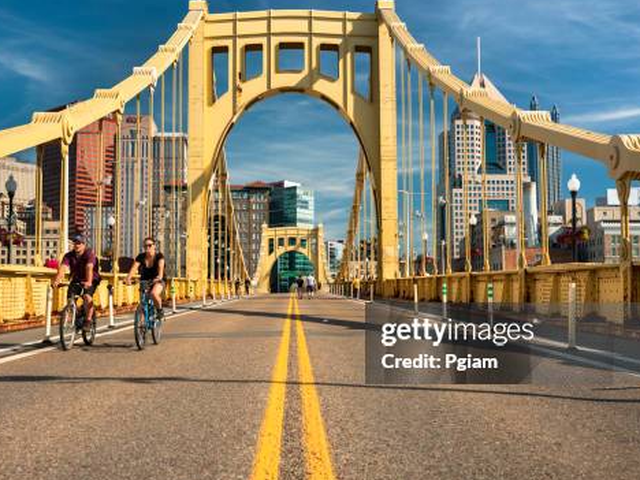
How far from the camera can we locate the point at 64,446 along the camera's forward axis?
437 cm

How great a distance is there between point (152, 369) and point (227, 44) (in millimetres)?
41238

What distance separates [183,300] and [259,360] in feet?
92.3

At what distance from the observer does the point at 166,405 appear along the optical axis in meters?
5.80

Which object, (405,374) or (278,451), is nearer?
(278,451)

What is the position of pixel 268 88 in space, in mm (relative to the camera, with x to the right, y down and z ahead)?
(-3335, -9844, 47109)

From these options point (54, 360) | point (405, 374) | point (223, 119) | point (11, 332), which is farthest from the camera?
point (223, 119)

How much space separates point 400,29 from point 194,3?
13139mm

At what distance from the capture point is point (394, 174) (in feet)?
151

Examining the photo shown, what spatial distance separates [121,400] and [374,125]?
1689 inches

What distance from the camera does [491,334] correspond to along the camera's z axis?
1046 cm

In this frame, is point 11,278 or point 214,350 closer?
point 214,350

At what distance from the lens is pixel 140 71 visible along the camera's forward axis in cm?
3075

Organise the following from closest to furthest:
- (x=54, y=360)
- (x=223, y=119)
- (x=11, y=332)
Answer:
(x=54, y=360)
(x=11, y=332)
(x=223, y=119)

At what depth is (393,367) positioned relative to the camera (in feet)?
25.9

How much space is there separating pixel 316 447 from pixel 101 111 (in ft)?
64.3

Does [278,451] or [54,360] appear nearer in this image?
[278,451]

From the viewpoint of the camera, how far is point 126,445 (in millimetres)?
4394

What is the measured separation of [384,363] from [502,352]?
239 centimetres

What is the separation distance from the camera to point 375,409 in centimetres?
571

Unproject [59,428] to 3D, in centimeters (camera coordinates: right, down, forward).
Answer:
(-179, 129, 489)

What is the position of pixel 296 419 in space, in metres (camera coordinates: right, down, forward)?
(-0.17, 1.29, 5.20)

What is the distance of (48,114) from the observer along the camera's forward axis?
17.1m
